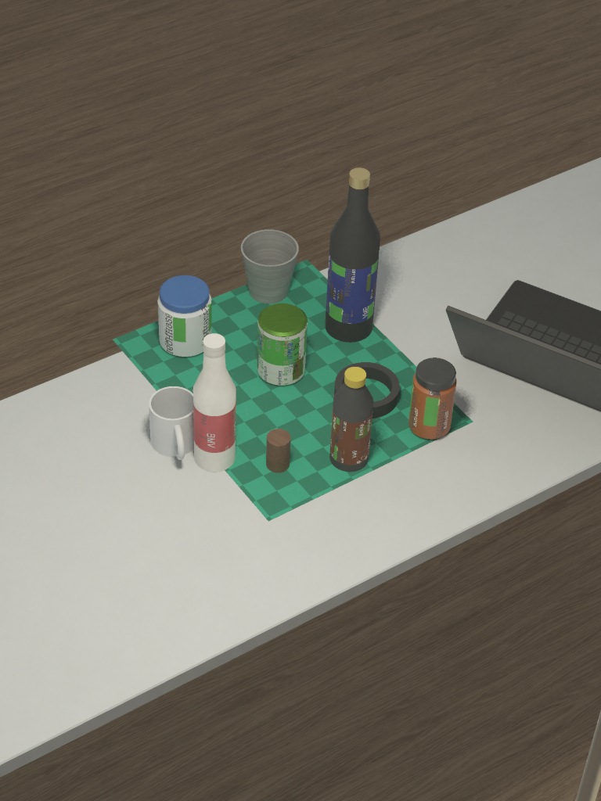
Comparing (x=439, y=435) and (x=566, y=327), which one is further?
(x=566, y=327)

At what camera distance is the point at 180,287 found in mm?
2521

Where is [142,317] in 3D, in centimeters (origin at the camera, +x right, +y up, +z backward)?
(-37.2, 19.7, -390.5)

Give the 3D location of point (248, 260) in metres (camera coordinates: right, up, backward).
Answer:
(-0.082, 0.220, -2.598)

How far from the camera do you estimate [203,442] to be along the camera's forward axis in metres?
2.36

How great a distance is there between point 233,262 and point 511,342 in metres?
1.74

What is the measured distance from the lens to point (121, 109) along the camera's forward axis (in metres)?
4.50

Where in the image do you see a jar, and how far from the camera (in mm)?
(184, 315), 2502 mm

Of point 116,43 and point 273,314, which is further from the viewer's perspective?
point 116,43

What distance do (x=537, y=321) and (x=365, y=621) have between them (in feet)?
2.95

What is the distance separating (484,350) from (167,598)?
632 mm

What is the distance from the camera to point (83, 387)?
2.51 meters

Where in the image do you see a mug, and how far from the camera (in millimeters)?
(172,422), 2365 millimeters

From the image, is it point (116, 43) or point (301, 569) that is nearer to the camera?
point (301, 569)

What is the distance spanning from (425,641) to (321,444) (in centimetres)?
93.9

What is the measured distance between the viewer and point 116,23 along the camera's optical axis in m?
4.80

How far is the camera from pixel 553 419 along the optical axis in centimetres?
249.7

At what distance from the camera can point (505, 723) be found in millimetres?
3128

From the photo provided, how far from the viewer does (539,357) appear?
2410 millimetres
